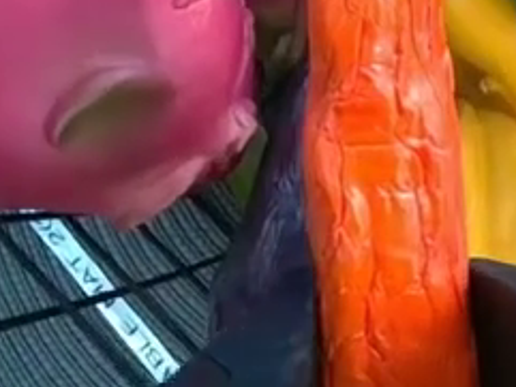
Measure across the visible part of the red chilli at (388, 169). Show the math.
True size ≈ 2.1 cm
Edges: (304, 173), (462, 166)
Apparent size = √((462 − 304)² + (173 − 166)²) = 158 px
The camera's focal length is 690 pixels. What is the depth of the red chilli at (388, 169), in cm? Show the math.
Depth = focal length × true size / apparent size = 690 × 2.1 / 158 = 9.2 cm
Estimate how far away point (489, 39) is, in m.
0.171
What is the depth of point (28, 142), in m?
0.133
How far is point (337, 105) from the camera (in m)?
0.092
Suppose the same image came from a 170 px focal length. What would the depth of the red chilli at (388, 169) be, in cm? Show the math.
Depth = focal length × true size / apparent size = 170 × 2.1 / 158 = 2.3 cm
